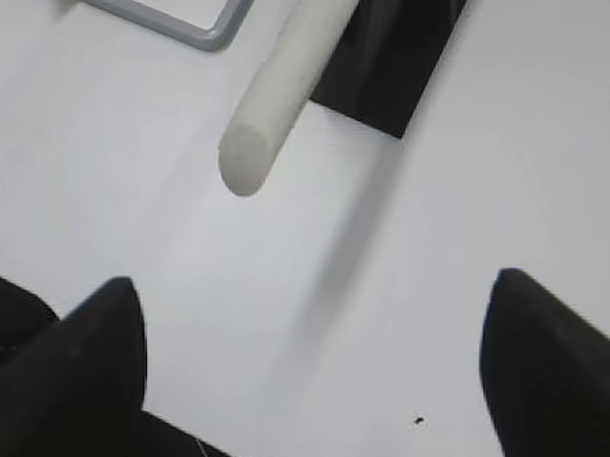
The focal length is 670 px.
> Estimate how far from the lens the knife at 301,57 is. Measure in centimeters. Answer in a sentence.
The distance from the camera to the knife at 301,57 comes out to 21.8 centimeters.
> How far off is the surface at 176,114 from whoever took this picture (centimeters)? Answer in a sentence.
In camera coordinates, the surface at 176,114 has a depth of 37.1 centimeters.
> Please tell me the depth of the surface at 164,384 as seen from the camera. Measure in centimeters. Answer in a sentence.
The surface at 164,384 sits 33.9 centimeters from the camera.
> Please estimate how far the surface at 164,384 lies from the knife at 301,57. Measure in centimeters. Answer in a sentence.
The 3D distance between the surface at 164,384 and the knife at 301,57 comes to 19.3 centimeters.
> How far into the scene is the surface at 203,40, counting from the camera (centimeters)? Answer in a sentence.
Seen from the camera, the surface at 203,40 lies at a depth of 37.3 centimeters.
